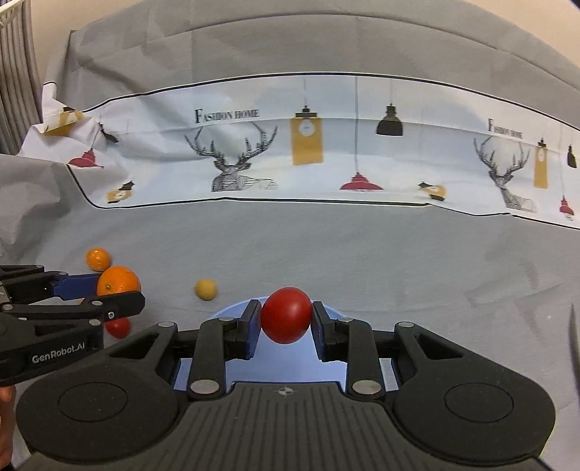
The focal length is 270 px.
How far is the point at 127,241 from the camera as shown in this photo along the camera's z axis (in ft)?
1.301

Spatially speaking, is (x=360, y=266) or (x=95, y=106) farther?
(x=95, y=106)

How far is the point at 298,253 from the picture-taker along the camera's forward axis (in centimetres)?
37.7

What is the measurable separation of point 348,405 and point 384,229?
384mm

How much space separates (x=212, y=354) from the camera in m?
0.068

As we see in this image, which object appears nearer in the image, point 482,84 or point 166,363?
point 166,363

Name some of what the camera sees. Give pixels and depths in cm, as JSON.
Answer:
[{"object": "red tomato", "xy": [118, 327], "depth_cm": 26.4}, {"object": "yellow fruit", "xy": [206, 289], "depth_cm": 31.8}, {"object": "white printed cloth", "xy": [325, 151], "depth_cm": 53.7}]

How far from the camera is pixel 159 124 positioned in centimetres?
50.0

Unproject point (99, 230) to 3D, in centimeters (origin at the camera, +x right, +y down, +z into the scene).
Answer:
(-34.5, -1.1, 41.3)

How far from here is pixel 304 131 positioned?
51.9 centimetres

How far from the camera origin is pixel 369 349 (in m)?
0.077

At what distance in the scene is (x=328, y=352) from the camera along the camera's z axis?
0.095m

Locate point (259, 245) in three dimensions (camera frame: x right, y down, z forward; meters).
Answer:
(-0.044, 0.013, 0.391)

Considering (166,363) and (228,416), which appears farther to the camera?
(166,363)

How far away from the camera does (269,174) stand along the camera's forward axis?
0.522m

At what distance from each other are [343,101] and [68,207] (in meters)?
0.572

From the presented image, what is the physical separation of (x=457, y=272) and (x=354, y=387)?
1.184 ft

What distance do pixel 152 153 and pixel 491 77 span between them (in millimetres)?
773
